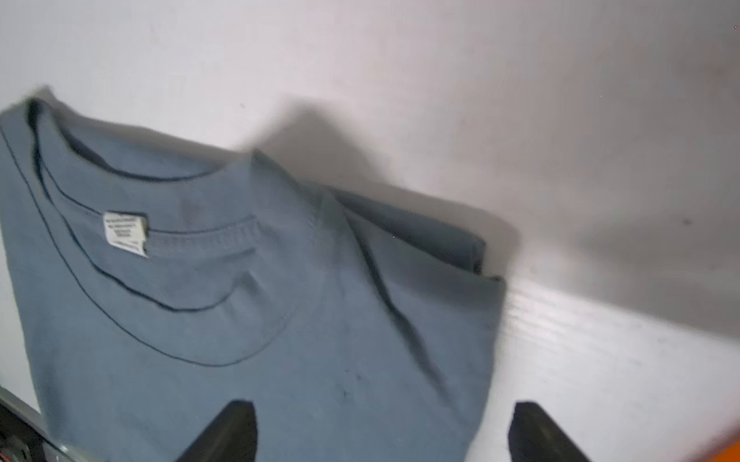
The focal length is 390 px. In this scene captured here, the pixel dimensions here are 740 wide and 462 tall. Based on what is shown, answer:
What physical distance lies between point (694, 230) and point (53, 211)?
275mm

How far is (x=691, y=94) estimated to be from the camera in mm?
94

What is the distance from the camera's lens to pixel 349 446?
0.524 feet

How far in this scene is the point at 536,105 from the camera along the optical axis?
4.28 inches

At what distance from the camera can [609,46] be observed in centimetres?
9.7

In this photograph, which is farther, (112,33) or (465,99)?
(112,33)

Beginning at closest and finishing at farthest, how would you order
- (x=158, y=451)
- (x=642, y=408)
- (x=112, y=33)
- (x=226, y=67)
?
(x=642, y=408) → (x=226, y=67) → (x=112, y=33) → (x=158, y=451)

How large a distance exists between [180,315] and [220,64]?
10.8 centimetres

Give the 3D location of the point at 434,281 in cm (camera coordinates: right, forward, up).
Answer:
(2.0, 12.0, -1.4)

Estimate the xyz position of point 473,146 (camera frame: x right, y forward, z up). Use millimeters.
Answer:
(32, 119, 25)

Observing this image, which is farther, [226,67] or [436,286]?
[226,67]

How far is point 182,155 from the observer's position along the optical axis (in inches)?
6.61

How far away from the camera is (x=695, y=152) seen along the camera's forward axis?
97 millimetres

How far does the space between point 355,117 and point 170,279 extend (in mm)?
115

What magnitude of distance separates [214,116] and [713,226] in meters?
0.169

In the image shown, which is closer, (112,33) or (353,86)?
(353,86)

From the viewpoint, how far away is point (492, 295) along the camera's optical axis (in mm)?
119

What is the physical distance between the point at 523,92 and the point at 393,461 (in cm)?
13.0

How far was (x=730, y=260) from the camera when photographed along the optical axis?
0.102m

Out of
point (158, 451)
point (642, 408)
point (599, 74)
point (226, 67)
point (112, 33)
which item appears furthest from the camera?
point (158, 451)

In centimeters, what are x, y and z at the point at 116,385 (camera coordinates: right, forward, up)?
(-14.6, 23.2, -8.2)

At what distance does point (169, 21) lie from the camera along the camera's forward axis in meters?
0.153

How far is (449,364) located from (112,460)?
259mm
